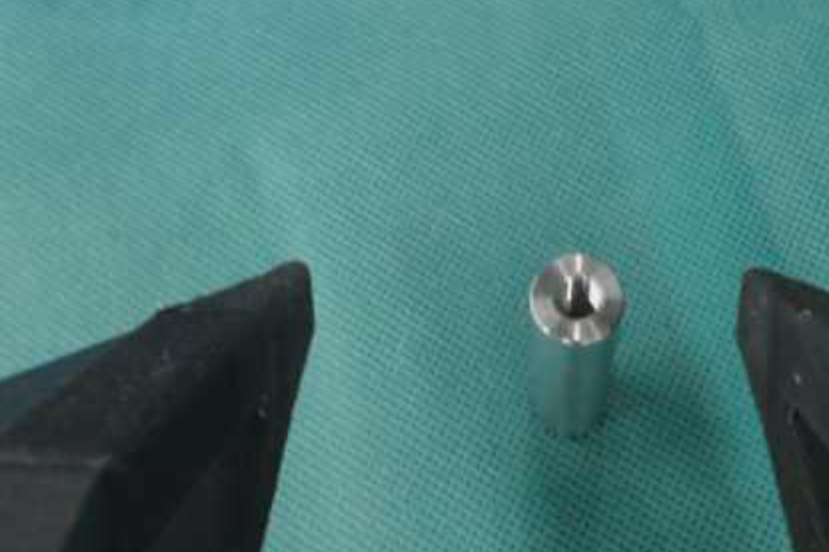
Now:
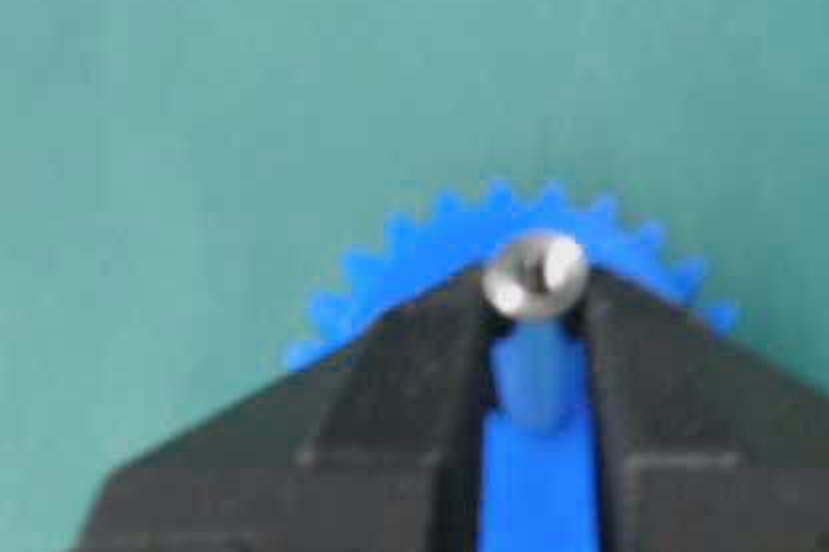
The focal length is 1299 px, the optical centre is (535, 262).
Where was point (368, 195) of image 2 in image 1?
out of view
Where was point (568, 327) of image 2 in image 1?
moved
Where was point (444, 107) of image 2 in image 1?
out of view
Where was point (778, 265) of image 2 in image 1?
out of view
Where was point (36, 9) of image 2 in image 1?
out of view
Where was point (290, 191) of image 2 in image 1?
out of view
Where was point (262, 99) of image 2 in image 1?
out of view
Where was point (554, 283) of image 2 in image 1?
moved
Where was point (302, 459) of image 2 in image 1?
on the gripper
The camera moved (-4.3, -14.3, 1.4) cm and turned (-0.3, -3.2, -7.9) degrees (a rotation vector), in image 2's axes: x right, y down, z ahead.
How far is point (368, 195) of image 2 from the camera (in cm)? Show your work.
Match in image 1: out of view, so can't triangulate
Depth by eye ≈ 26.4 cm
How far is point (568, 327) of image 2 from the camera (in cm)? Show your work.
Match in image 1: it moved, so can't triangulate
Depth by eye ≈ 15.9 cm
